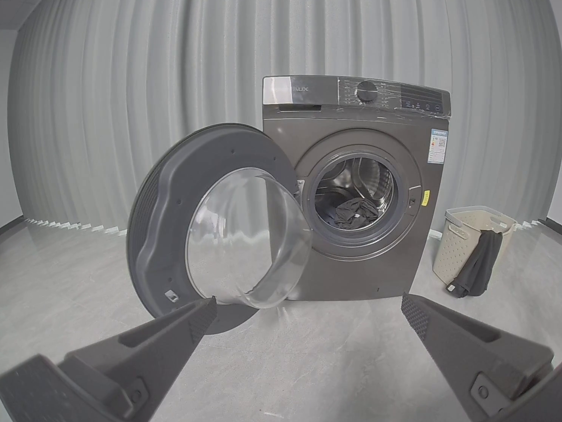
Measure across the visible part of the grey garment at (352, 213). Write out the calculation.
True size ≈ 18.5 cm
Edge pixels: (335, 219), (376, 207)
Size in the image = √((376 − 335)² + (219 − 207)²) = 43 px
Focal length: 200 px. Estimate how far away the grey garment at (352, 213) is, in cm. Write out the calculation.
Depth = focal length × true size / size in the image = 200 × 18.5 / 43 = 86.0 cm
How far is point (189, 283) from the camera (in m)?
0.288
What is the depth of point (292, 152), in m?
0.574
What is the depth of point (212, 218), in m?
0.299
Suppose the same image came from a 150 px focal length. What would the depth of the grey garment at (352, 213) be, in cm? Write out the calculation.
Depth = focal length × true size / size in the image = 150 × 18.5 / 43 = 64.5 cm
